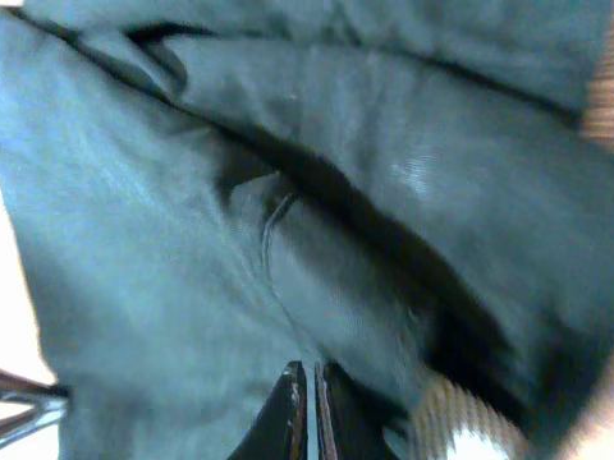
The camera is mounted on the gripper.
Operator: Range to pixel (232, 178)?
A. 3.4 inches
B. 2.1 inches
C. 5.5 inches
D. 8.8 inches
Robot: C. 5.5 inches
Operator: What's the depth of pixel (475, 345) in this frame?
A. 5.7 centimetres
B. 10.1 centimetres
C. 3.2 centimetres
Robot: B. 10.1 centimetres
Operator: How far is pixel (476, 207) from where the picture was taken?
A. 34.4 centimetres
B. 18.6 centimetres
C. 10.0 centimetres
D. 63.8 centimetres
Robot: C. 10.0 centimetres
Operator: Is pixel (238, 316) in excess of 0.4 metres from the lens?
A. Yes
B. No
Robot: B. No
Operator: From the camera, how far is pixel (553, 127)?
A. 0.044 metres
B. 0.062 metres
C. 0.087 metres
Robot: C. 0.087 metres
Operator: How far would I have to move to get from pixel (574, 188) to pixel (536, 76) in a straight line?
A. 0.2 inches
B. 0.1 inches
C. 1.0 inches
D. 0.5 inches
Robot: C. 1.0 inches
